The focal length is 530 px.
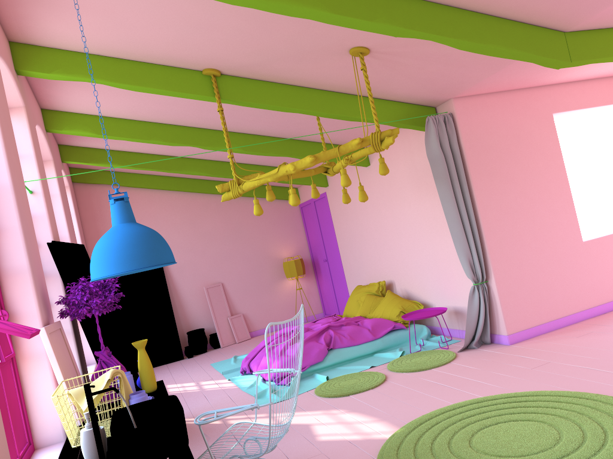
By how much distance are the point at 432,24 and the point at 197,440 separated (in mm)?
4305

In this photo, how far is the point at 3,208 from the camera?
11.6ft

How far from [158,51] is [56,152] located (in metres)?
3.71

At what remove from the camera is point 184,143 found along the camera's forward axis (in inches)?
293

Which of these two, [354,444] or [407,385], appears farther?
[407,385]

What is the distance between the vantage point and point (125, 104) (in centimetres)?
667

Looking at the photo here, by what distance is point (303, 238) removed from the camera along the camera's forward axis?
1180cm

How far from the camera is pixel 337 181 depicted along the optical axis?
966 centimetres

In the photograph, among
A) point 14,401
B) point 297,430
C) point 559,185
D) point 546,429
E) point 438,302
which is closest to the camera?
point 14,401

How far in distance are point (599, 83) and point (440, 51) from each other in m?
3.22

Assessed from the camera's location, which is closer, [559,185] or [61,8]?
[61,8]

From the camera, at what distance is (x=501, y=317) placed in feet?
20.1

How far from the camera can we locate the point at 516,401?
422 cm

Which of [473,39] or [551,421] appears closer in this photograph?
[551,421]

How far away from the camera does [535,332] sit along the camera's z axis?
6.21 meters

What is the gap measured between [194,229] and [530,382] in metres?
7.79

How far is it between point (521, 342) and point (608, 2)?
11.9ft

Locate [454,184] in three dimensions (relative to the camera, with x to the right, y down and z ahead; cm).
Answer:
(171, -60, 616)

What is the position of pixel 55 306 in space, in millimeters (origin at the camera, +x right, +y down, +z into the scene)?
(-2446, 691, 5183)

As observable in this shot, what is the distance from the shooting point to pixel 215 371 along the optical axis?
8435mm

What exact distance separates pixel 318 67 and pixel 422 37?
148 cm

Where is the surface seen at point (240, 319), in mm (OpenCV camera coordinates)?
(-1380, 1752, 11075)

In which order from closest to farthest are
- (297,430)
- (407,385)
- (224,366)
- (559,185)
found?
(297,430)
(407,385)
(559,185)
(224,366)
